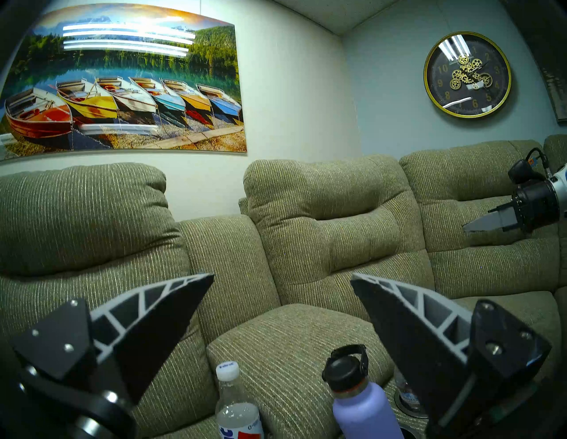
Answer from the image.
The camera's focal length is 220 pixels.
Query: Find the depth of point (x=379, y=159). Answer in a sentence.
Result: From where the picture was taken, point (x=379, y=159) is about 94.7 centimetres away.
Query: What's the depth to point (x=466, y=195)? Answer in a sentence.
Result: Measured from the camera, point (x=466, y=195) is 83.2 centimetres away.
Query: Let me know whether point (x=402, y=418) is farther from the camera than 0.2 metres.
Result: Yep
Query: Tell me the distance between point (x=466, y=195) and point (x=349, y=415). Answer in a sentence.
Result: The vector from point (x=466, y=195) to point (x=349, y=415) has a length of 100.0 centimetres.
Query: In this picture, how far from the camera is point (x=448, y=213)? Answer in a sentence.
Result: In this image, the depth of point (x=448, y=213) is roughly 82.1 centimetres.
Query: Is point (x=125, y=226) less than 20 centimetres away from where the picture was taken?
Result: Nope
